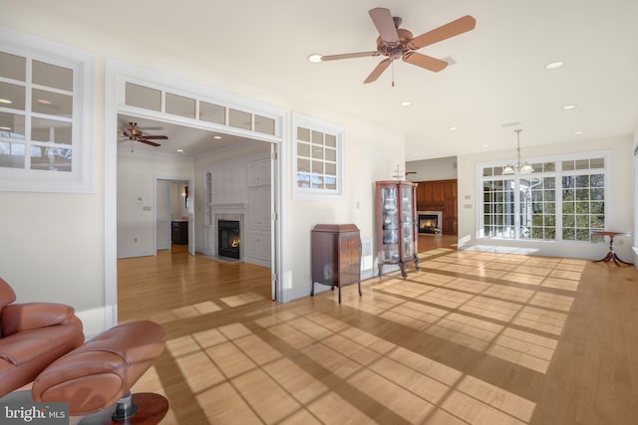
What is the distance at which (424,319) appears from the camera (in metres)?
3.38

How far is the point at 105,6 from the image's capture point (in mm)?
2379

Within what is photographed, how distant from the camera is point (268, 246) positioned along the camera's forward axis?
21.3 feet

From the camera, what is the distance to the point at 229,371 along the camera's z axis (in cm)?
232

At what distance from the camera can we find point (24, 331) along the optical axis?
1.81m

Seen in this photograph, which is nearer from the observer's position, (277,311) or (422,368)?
(422,368)

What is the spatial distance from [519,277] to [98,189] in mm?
6193

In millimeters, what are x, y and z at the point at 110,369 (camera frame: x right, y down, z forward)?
(-953, 719, 1414)

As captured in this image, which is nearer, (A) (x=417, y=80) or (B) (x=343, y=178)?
(A) (x=417, y=80)

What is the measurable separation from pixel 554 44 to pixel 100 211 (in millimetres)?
4386

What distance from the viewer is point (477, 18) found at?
2553mm

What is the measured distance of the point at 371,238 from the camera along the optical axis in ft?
18.0

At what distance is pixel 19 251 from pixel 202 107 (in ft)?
6.58

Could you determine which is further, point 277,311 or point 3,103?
point 277,311

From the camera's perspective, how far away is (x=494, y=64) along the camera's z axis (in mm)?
3342

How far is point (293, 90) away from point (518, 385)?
376 cm

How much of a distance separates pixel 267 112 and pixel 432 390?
11.1 feet

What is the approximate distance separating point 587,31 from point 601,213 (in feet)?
20.3

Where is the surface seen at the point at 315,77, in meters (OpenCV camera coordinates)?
(-0.04, -1.59, 3.64)

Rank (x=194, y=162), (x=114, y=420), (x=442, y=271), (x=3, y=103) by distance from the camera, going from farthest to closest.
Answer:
(x=194, y=162)
(x=442, y=271)
(x=3, y=103)
(x=114, y=420)

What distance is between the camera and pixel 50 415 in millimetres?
1413

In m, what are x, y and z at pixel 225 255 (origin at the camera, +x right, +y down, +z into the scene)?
(-2.36, 1.09, 7.86)

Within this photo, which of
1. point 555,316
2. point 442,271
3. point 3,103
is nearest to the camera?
point 3,103
